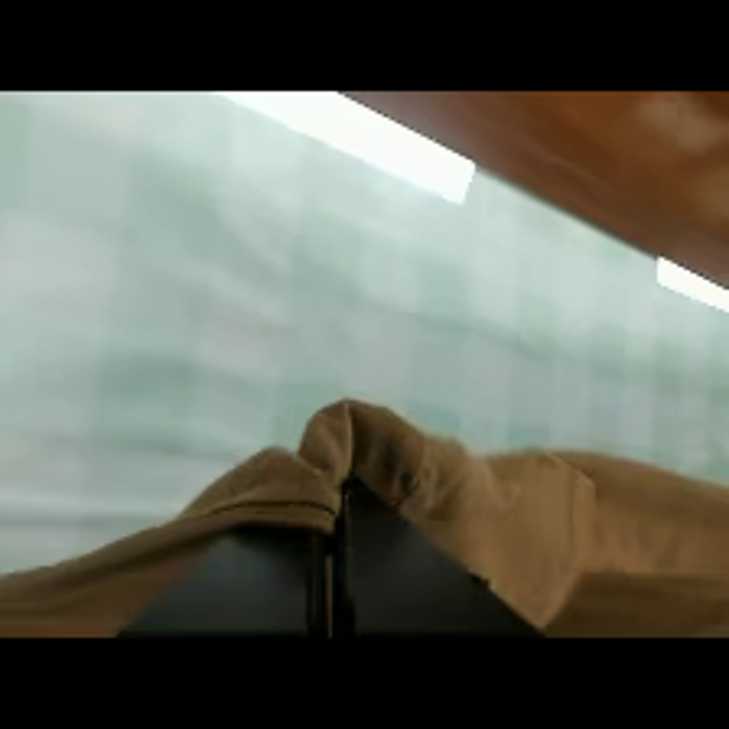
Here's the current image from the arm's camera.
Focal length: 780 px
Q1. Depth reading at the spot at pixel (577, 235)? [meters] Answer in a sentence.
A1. The distance from the camera to the spot at pixel (577, 235) comes out to 0.464 m.

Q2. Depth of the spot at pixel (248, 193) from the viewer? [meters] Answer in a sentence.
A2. From the look of it, the spot at pixel (248, 193) is 0.326 m from the camera.

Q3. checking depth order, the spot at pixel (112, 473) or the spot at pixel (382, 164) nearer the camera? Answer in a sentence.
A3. Of the spot at pixel (112, 473) and the spot at pixel (382, 164), the lower depth value goes to the spot at pixel (112, 473).

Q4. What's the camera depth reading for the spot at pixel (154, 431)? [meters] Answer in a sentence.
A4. The z-distance from the camera to the spot at pixel (154, 431) is 0.295 m.

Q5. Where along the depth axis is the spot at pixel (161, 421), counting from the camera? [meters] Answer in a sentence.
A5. The estimated depth of the spot at pixel (161, 421) from the camera is 0.297 m.

